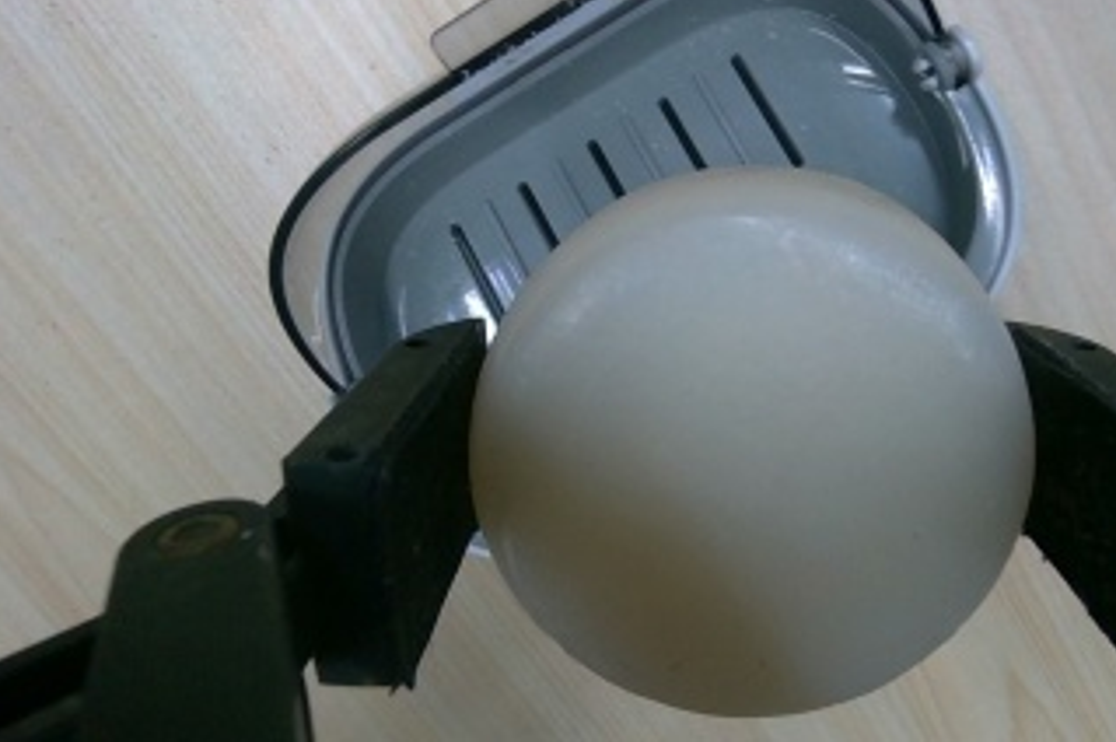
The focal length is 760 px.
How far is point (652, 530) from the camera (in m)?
0.081
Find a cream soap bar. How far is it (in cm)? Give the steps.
Location: (746, 435)
Edge pixels: (556, 640), (947, 249)
Size in pixels = sqrt((947 - 556)^2 + (640 - 249)^2) = 553 px
True size ≈ 6.2 cm
Depth = focal length * true size / size in pixels = 760 * 6.2 / 553 = 8.5 cm
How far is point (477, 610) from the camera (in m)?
0.206
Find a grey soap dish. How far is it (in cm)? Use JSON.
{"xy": [390, 236], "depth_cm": 17.6}
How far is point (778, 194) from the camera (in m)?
0.077
